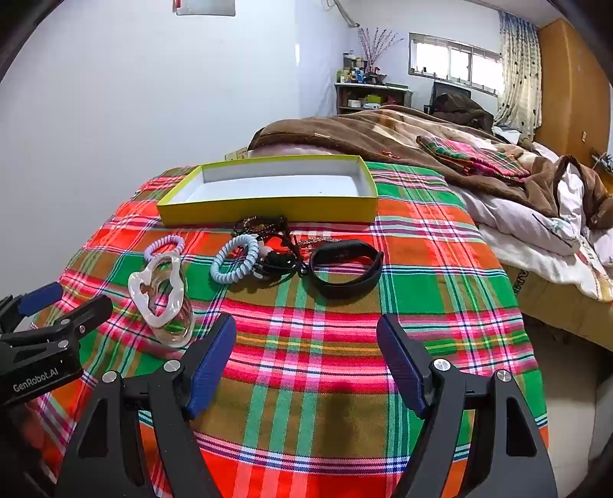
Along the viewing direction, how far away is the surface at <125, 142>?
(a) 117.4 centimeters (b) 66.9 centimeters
b

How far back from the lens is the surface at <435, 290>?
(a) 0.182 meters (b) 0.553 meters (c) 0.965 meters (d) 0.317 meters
a

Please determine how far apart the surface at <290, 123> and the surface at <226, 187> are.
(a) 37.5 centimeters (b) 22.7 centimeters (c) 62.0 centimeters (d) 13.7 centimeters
a

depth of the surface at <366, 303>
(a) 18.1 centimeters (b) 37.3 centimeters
a

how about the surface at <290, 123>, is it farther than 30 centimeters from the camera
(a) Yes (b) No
a

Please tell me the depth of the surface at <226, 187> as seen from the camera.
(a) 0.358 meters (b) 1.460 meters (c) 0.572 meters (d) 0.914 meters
a

